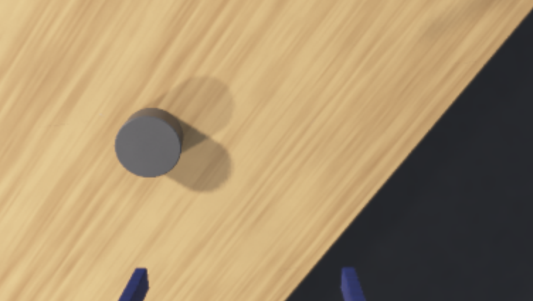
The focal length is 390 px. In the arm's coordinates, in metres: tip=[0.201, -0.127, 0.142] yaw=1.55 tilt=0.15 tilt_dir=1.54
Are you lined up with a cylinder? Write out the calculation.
Cylinder: at (149, 142)
Spot straight below the gripper: (228, 175)
Gap right in the picture ≈ -0.048 m
Gap up in the picture ≈ 0.034 m
Picture right, in the arm's axes = (cos(yaw), sin(yaw)) = (cos(1.55), sin(1.55)) = (0.021, 1.000)
Picture up, in the arm's axes = (-sin(yaw), cos(yaw)) = (-1.000, 0.021)
Move = gap right × picture right + gap up × picture up = -0.048 × (0.021, 1.000) + 0.034 × (-1.000, 0.021) = (-0.035, -0.047) m
Goal = tip + move = (0.201, -0.127) + (-0.035, -0.047) = (0.166, -0.174) m
Distance to move = √((-0.035)² + (-0.047)²) = 0.059 m
Lined up (within 0.02 m)? 0.059 ≥ 0.02, so no
